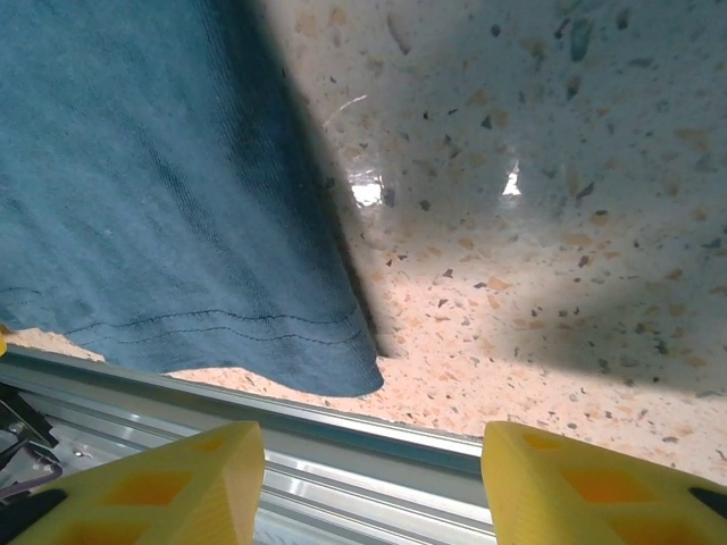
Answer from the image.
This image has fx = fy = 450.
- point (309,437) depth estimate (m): 0.186
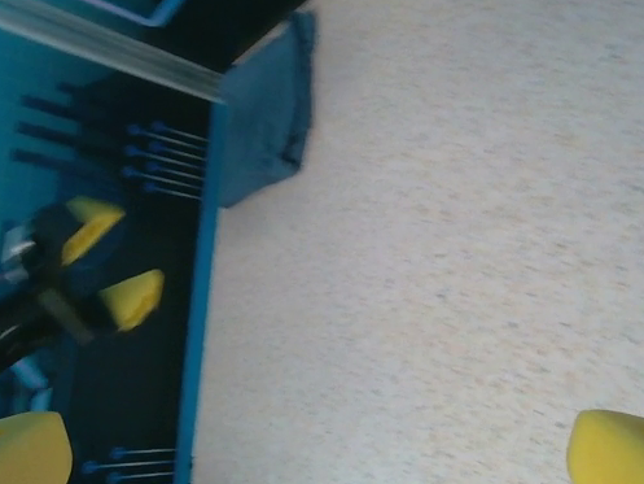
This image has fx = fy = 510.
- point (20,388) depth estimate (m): 0.703
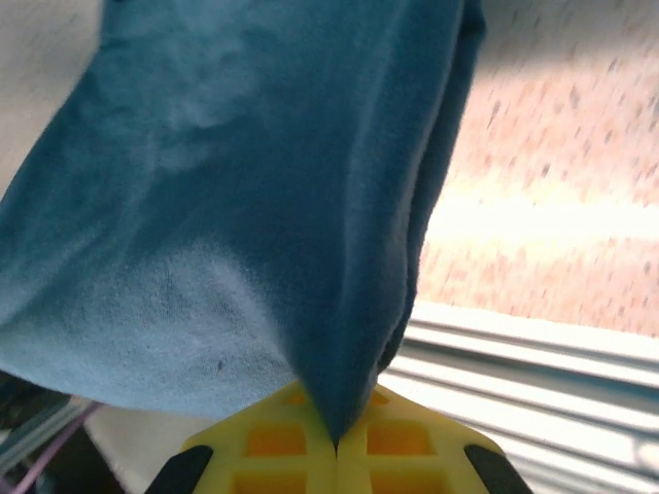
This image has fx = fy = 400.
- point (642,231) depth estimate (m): 0.159
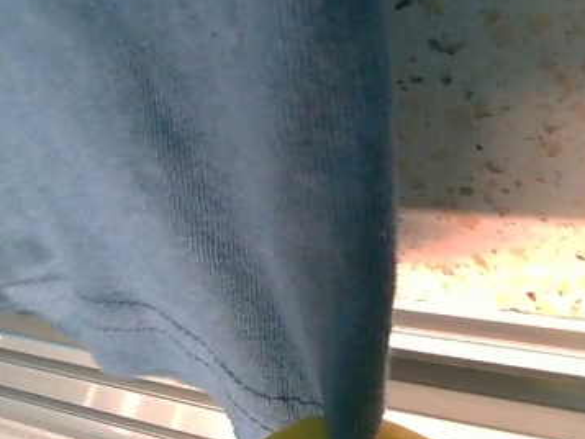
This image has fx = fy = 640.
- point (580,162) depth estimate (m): 0.095
